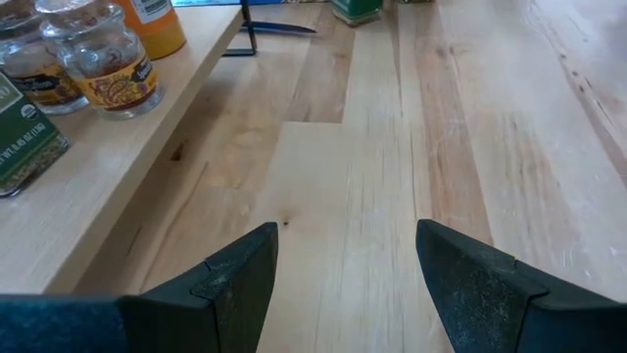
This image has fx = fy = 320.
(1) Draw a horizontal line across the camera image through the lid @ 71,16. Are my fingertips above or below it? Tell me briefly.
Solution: In the camera image, the fingertips are below the lid @ 71,16.
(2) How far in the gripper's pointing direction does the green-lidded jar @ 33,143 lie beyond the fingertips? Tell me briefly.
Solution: 0.053 meters ahead.
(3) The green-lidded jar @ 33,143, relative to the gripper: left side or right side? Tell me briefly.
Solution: Left, judging by the image.
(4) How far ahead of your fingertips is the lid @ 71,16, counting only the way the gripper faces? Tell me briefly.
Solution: Roughly 0.066 meters ahead of the tips.
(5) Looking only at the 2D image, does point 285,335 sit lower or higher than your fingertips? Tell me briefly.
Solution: Point 285,335 is lower in the 2D image.
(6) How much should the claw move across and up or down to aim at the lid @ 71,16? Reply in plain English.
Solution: 0.124 meters to the left and 0.077 meters up in the gripper's own frame.
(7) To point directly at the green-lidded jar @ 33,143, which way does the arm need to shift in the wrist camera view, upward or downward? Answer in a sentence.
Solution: The answer is up.
